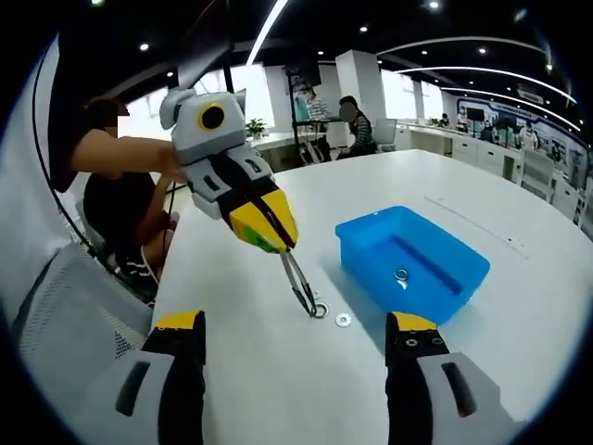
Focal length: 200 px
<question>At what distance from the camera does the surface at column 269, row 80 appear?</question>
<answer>I'd say 345.6 centimetres.</answer>
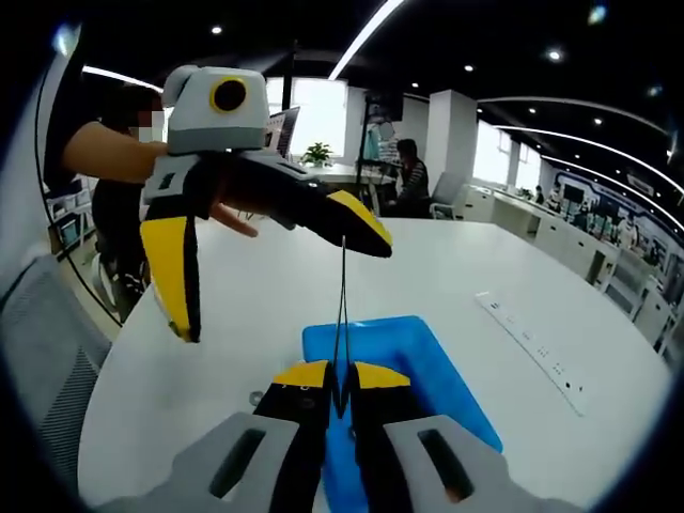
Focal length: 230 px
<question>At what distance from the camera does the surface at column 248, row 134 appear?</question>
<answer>I'd say 13.3 centimetres.</answer>
